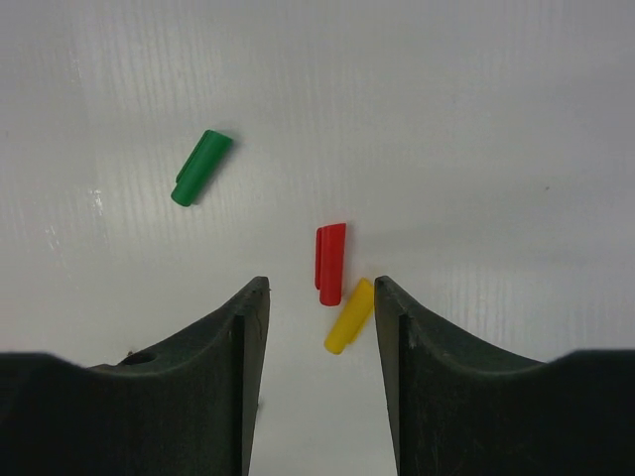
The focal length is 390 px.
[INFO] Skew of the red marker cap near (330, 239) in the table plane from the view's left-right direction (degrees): 87 deg
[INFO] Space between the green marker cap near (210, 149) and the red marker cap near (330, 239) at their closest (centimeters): 6 cm
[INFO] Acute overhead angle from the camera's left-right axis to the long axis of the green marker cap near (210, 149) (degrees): 53 deg
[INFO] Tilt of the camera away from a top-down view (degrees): 12 deg
